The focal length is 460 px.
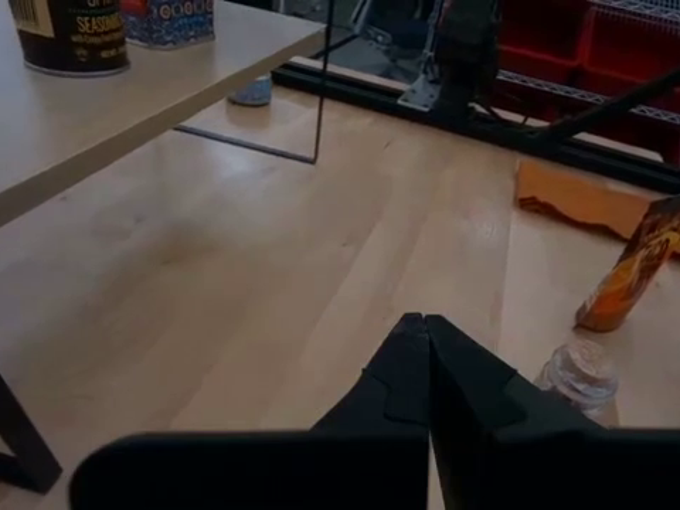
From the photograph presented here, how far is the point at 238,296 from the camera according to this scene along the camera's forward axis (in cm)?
33.5

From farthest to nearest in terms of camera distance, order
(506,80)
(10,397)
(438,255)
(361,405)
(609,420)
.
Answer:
(506,80) > (438,255) > (609,420) > (10,397) > (361,405)

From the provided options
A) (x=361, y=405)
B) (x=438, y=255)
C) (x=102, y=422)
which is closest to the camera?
(x=361, y=405)

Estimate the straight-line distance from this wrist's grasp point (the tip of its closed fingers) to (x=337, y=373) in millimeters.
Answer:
190

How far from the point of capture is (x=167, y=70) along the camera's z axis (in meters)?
0.27

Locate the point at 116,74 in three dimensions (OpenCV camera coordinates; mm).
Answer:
(-115, -93, 249)

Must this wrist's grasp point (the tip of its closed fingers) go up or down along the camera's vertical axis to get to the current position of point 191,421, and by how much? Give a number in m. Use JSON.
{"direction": "down", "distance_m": 0.069}

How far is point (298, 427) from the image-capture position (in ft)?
0.84

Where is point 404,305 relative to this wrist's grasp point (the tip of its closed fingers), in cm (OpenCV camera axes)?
(2.9, 1.8, 23.9)

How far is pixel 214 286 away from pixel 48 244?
0.13 meters

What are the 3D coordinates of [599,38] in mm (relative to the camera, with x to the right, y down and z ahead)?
(1055, -879, 1761)

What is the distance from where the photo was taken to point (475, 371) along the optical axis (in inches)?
2.89

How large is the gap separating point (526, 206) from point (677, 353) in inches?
8.64

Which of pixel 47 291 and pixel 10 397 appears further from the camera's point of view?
pixel 47 291

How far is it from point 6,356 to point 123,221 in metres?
0.14

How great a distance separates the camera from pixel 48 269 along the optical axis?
33.6 centimetres

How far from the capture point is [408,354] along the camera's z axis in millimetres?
82

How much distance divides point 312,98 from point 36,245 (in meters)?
0.44

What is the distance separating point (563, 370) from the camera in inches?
9.59

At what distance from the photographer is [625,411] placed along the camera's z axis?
28.6 cm

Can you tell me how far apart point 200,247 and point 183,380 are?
0.430 feet

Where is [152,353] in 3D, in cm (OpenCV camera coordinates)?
(-11.2, 5.9, 28.6)

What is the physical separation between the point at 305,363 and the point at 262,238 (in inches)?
5.43

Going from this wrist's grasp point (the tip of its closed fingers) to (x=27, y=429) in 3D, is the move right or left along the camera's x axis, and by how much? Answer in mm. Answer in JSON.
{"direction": "left", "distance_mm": 147}

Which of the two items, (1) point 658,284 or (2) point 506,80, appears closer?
(1) point 658,284

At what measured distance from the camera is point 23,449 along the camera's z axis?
20.0cm

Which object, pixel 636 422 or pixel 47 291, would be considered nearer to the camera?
pixel 636 422
